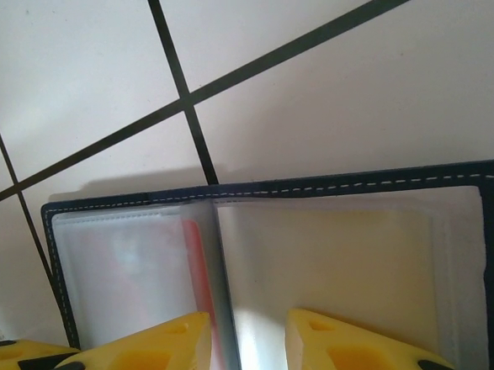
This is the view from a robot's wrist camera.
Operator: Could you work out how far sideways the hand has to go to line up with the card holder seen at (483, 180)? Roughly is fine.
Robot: right: 50 millimeters
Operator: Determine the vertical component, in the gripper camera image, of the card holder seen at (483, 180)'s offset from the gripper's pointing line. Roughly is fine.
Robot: up: 45 millimeters
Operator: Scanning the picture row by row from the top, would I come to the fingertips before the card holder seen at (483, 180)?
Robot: no
